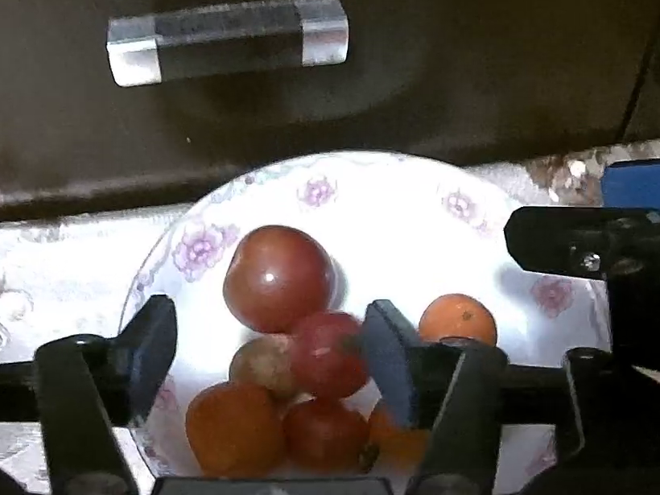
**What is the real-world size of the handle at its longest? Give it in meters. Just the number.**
0.088

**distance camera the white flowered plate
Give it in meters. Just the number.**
0.258

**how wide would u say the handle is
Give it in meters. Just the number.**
0.026

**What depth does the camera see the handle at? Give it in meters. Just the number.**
0.214

